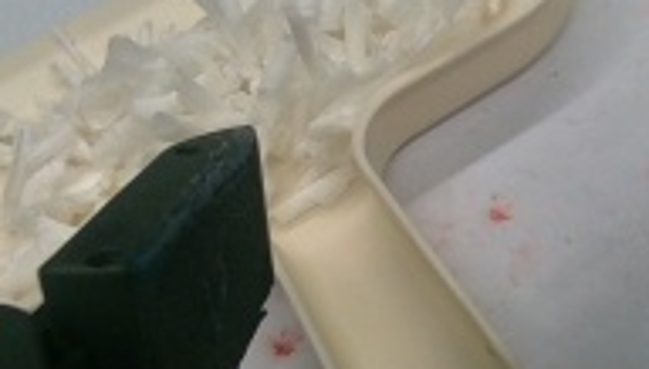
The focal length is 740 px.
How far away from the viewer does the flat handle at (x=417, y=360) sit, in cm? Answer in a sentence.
The distance between the camera and the flat handle at (x=417, y=360) comes out to 13.8 centimeters.
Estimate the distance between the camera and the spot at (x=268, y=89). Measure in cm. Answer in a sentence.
From where the picture was taken, the spot at (x=268, y=89) is about 16.1 centimeters away.
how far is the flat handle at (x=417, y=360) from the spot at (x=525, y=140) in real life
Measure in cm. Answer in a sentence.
From the spot at (x=525, y=140) to the flat handle at (x=417, y=360) it is 5.4 centimeters.
